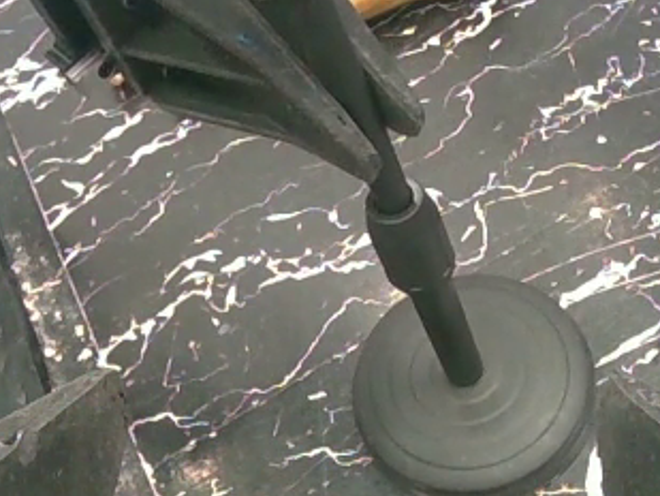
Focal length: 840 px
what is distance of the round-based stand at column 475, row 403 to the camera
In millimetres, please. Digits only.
370
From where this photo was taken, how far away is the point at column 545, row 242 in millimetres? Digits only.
416
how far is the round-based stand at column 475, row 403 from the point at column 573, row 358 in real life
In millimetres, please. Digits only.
49
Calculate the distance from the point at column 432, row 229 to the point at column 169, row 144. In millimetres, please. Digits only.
308
